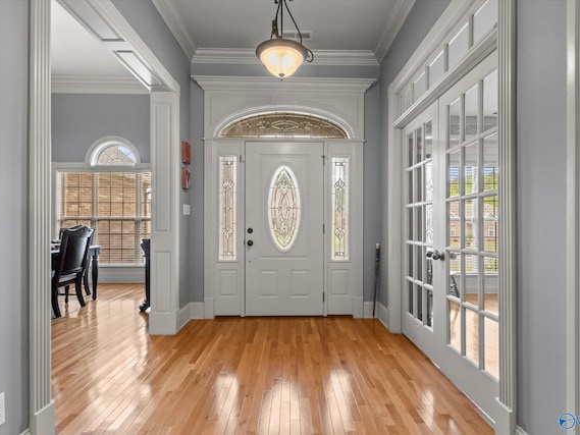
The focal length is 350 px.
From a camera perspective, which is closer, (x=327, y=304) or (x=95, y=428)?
(x=95, y=428)

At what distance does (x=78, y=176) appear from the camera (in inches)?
252

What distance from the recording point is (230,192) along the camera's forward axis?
434cm

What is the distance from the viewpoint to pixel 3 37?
5.03ft

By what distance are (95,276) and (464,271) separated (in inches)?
200

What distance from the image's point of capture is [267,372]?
8.99 ft

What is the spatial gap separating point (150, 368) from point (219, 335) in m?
0.89

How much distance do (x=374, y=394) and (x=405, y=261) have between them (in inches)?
63.8

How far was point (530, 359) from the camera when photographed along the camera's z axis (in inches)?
64.6

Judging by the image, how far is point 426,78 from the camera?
305cm

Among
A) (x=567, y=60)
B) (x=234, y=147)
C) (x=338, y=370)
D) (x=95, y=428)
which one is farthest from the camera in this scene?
(x=234, y=147)

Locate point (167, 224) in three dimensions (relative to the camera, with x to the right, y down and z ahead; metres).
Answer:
(-1.27, 0.07, 3.72)

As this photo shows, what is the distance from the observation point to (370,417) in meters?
2.10

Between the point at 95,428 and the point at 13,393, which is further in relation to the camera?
the point at 95,428

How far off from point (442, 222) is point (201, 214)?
2727mm

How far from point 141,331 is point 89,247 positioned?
1.94 meters

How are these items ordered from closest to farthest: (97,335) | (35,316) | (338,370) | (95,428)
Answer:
(35,316)
(95,428)
(338,370)
(97,335)

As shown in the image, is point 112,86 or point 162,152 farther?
point 112,86

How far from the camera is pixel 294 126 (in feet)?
14.6

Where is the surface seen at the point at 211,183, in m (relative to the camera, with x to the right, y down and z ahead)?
(-0.94, -0.40, 4.27)

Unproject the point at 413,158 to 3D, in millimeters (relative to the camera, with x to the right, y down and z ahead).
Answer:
(1212, -581, 3469)

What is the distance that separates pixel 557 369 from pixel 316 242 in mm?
3008

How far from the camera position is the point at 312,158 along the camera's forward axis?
4340mm
